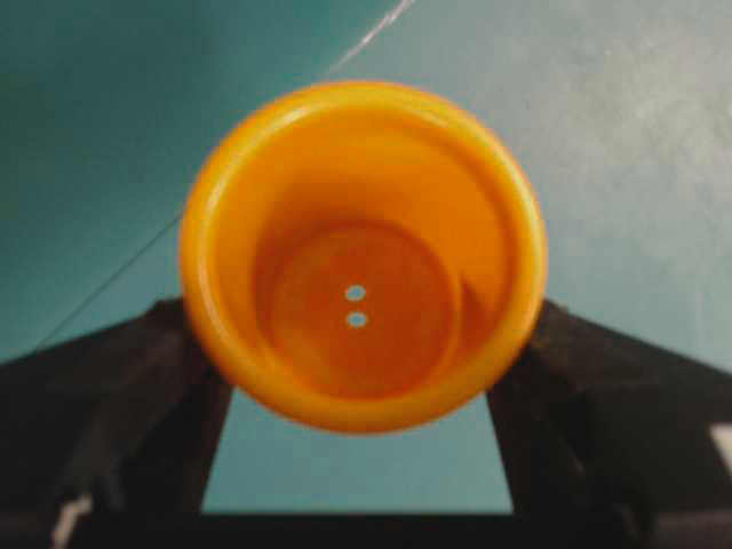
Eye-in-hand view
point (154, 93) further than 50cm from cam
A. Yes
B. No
B
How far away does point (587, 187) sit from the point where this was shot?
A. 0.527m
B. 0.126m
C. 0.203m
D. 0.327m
D
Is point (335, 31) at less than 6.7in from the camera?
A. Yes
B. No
B
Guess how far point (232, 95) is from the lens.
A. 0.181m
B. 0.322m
B
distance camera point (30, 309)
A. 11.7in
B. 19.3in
A
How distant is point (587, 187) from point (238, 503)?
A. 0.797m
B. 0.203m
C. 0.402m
B
